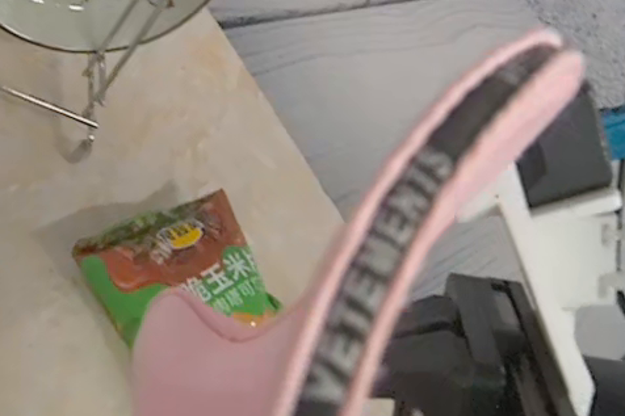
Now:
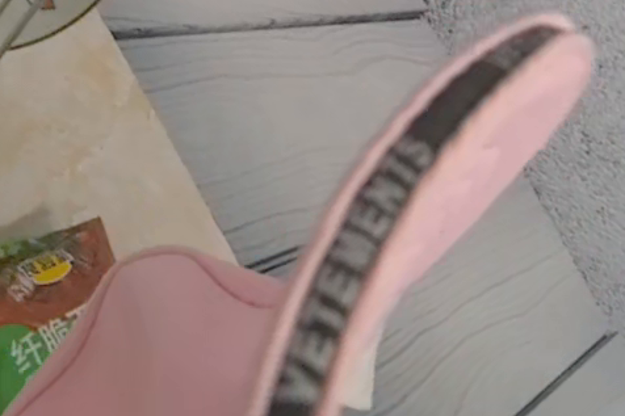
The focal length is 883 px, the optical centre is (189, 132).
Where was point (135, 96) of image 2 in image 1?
[244, 79]
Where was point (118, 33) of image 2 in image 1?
[224, 23]
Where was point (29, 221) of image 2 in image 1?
[160, 196]
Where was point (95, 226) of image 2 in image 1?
[218, 197]
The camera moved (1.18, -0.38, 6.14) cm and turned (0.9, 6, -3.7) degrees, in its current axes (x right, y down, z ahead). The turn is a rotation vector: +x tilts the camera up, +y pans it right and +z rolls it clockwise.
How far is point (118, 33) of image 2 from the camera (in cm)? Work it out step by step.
Same point in image 1: (224, 23)
Lens distortion: small, but non-square pixels can throw off triangulation
Estimated depth ≈ 72.5 cm
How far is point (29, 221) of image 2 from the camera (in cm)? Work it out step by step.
Same point in image 1: (160, 196)
Lens distortion: small
Corrected for the turn = (160, 196) rotated by (-0.9, -6, 3.7) degrees = (62, 206)
Disparity in x = 62 - 29 = 33 px
Pixels from centre = 62 - 189 = -127 px
Depth = (focal length × move right - pixels from centre × move ahead) / disparity = (883 × 1.18 - (-127) × 6.14) / 33 = (1041.94 - (-779.78)) / 33 = 1821.72 / 33 = 55.2 cm
